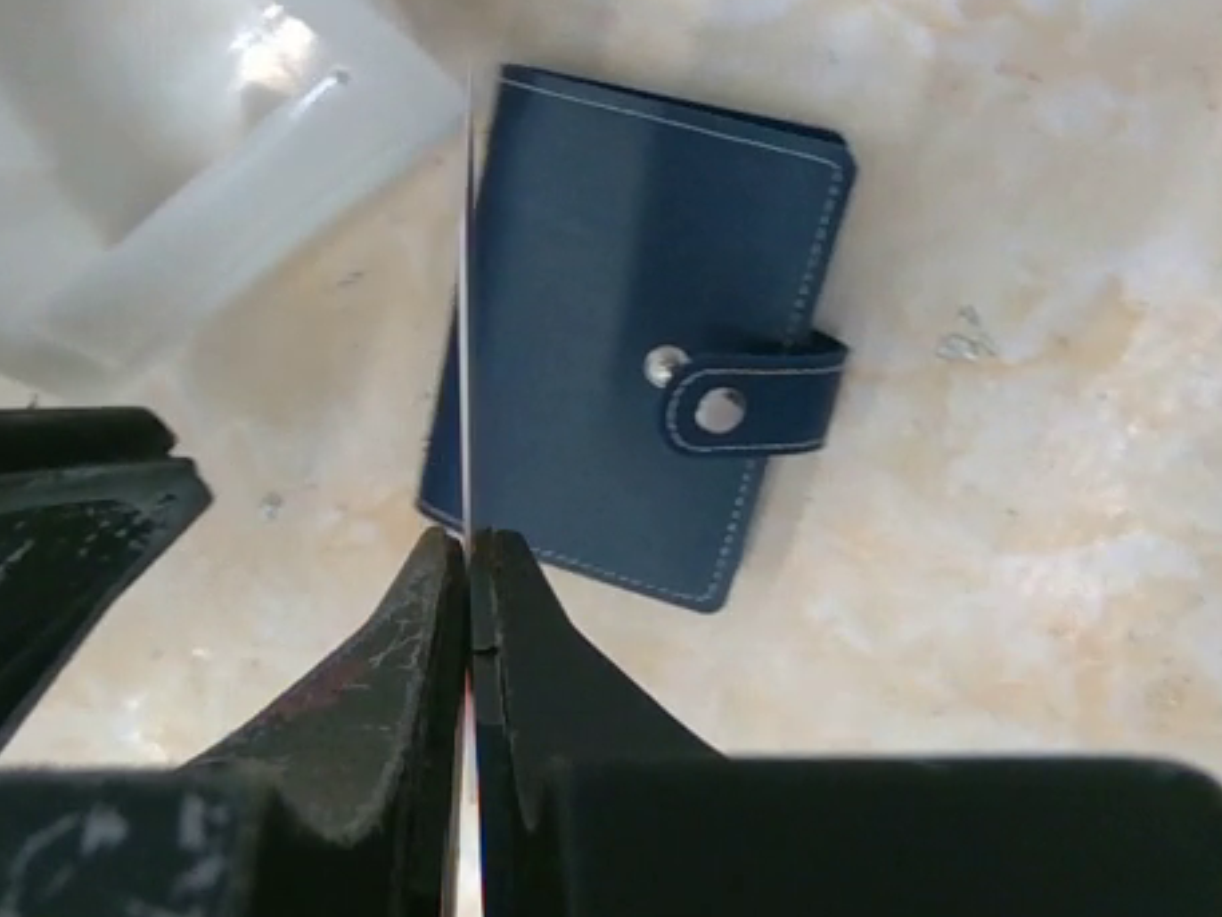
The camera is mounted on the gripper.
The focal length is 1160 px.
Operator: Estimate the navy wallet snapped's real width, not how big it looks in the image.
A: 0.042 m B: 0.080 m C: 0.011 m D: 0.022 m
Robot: B
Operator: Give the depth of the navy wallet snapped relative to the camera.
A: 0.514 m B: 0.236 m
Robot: B
